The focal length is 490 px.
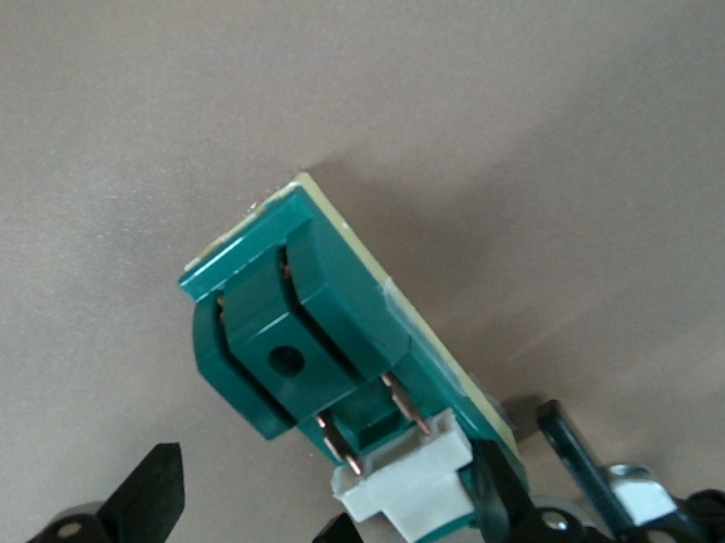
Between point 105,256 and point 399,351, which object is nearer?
point 399,351

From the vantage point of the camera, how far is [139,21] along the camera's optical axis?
0.129 meters

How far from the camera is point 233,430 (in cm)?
17.8

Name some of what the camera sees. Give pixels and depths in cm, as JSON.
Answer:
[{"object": "switch", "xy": [292, 320], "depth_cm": 10.8}]

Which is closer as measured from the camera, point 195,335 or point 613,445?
point 195,335

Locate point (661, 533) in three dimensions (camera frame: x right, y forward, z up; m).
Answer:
(0.059, 0.095, -0.052)

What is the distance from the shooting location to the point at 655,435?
0.576ft

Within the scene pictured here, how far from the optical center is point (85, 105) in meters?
0.137

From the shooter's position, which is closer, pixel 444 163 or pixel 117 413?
pixel 444 163

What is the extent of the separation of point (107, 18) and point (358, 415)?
129 millimetres

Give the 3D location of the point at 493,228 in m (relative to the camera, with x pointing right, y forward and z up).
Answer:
(0.040, 0.148, 0.013)

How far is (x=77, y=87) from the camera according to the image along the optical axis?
0.444 ft

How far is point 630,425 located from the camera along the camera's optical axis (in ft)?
0.571

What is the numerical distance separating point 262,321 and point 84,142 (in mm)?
83

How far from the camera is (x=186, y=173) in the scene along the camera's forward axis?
144 mm

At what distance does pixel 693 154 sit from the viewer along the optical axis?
13.9 centimetres

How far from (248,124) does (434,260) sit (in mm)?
69

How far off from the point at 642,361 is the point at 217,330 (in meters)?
0.139
